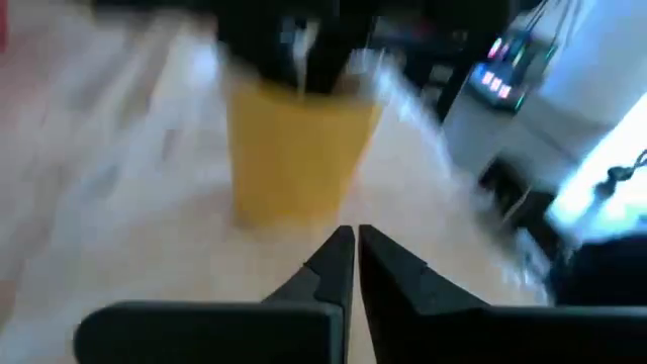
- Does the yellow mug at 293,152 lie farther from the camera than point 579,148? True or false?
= false
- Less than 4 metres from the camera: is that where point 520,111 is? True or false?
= true
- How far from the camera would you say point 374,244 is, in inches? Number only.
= 3.4
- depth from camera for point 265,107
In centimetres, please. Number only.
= 15.8
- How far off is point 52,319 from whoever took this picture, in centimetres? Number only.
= 15.1
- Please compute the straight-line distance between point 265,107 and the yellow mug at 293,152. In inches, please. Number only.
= 1.1
